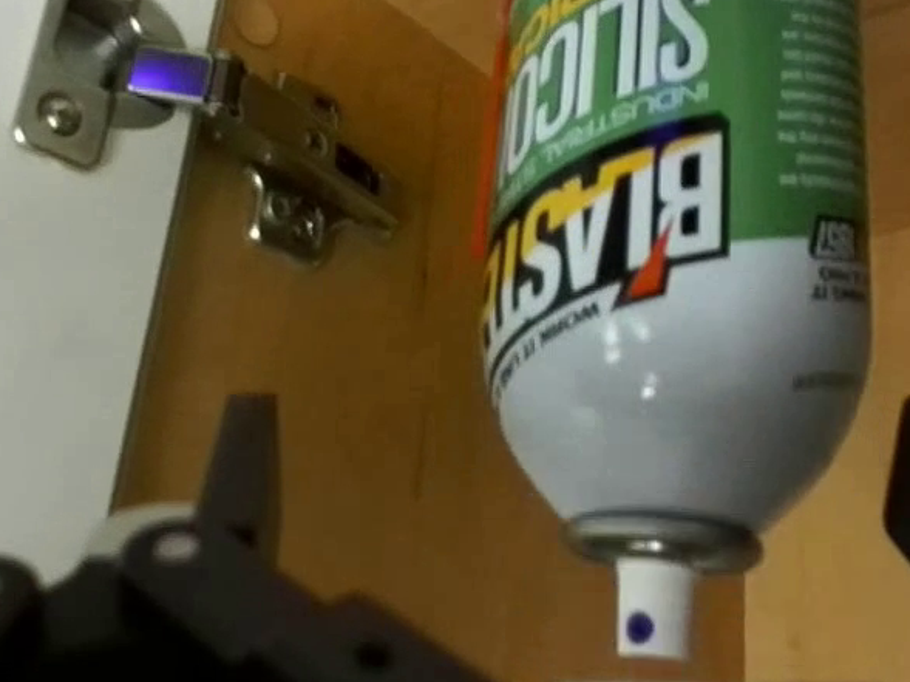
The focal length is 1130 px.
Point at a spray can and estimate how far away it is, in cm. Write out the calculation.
Position in the image: (679, 170)
Opposite edges: (490, 204), (865, 204)
Span in the image = 865 - 490 = 375 px
Physical span ~ 6.2 cm
Depth = focal length * physical span / span in the image = 1130 * 6.2 / 375 = 18.7 cm
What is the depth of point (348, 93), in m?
0.327
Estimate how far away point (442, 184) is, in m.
0.348
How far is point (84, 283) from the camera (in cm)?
24.7
